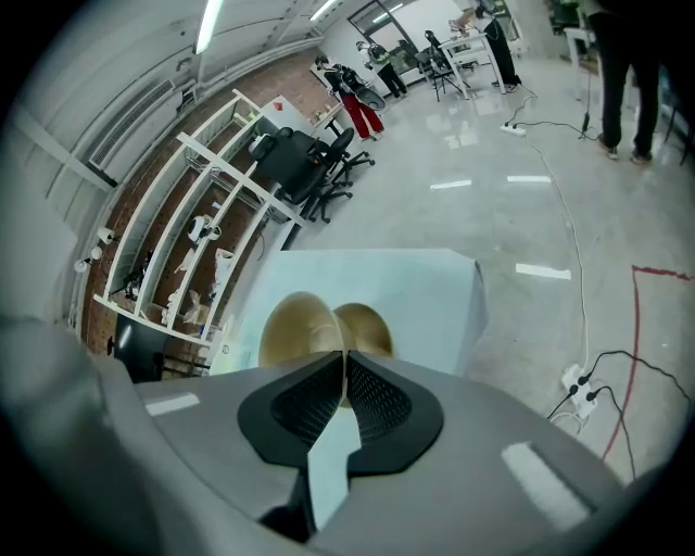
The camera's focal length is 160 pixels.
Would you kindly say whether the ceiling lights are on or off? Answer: Switched on
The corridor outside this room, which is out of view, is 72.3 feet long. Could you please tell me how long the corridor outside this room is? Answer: The corridor outside this room is 72.3 feet long.
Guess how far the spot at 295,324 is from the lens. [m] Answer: Roughly 0.151 metres.
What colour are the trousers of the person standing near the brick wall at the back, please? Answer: The trousers are red.
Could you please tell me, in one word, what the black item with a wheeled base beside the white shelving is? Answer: Chair
